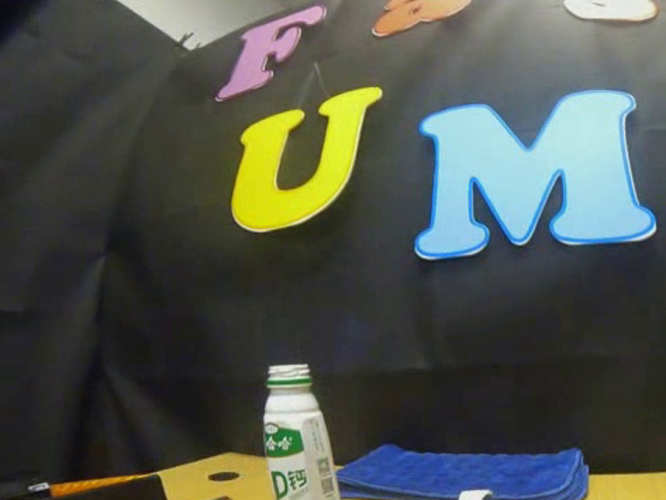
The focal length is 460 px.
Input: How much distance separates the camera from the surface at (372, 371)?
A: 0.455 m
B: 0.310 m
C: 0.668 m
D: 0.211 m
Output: C
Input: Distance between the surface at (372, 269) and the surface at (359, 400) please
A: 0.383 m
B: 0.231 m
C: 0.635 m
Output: B
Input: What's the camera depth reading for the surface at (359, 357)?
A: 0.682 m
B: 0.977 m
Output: A
